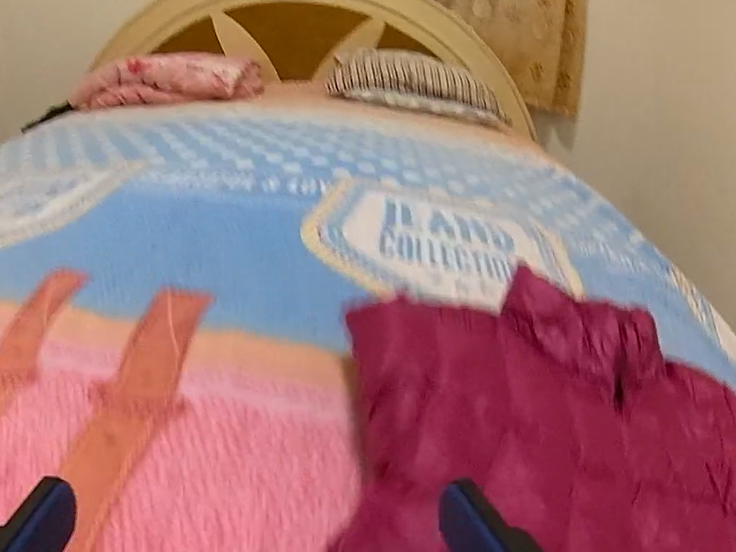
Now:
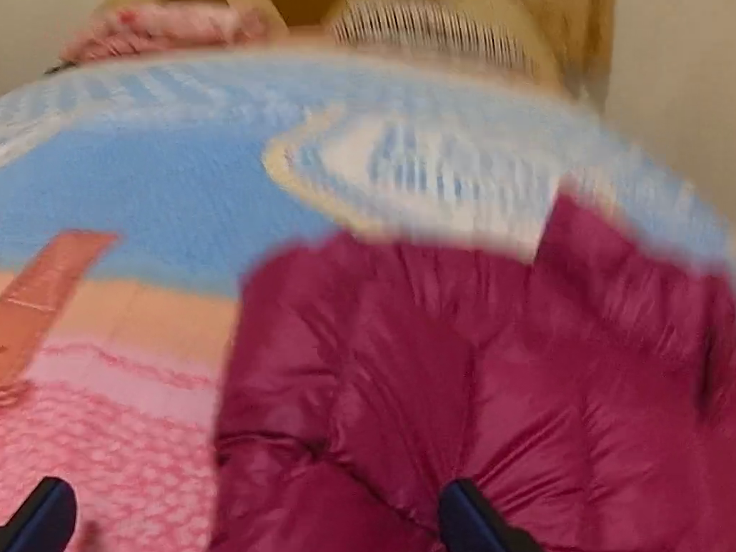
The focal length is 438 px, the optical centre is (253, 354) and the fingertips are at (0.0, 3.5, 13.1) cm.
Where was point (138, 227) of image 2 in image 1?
[221, 289]
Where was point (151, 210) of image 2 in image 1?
[226, 275]
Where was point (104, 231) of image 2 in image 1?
[197, 291]
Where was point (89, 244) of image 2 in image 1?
[190, 301]
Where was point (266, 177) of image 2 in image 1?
[306, 250]
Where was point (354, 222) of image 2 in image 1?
[376, 291]
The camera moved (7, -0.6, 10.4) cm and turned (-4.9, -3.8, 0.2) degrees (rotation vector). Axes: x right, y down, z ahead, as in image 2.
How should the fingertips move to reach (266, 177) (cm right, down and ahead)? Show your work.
In image 1: (306, 250)
Lens distortion: small
Corrected for the turn = (306, 250) rotated by (4.9, 3.8, -0.2) degrees = (337, 208)
Parallax in x = 337 - 266 = 71 px
Pixels from centre = 337 - 253 = 84 px
Depth = (focal length × move right - pixels from centre × move ahead) / parallax = (438 × 7 - 84 × 10.4) / 71 = (3066 - 873.6) / 71 = 2192.4 / 71 = 30.9 cm
Right of the camera ≈ 1.0 cm
Down from the camera ≈ -13.3 cm
From the fingertips = (right, down, depth) - fingertips = (1.0, -13.3, 30.9) - (0.0, 3.5, 13.1) = (1.0, -16.8, 17.8) cm
Between the fingers? no
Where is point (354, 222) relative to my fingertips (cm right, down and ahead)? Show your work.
In image 1: (376, 291)
Lens distortion: small
Corrected for the turn = (376, 291) rotated by (4.9, 3.8, -0.2) degrees = (410, 250)
Parallax in x = 410 - 354 = 56 px
Pixels from centre = 410 - 253 = 157 px
Depth = (focal length × move right - pixels from centre × move ahead) / parallax = (438 × 7 - 157 × 10.4) / 56 = (3066 - 1632.8) / 56 = 1433.2 / 56 = 25.6 cm
Right of the camera ≈ 6.3 cm
Down from the camera ≈ -8.1 cm
From the fingertips = (right, down, depth) - fingertips = (6.3, -8.1, 25.6) - (0.0, 3.5, 13.1) = (6.3, -11.6, 12.5) cm
Between the fingers? no
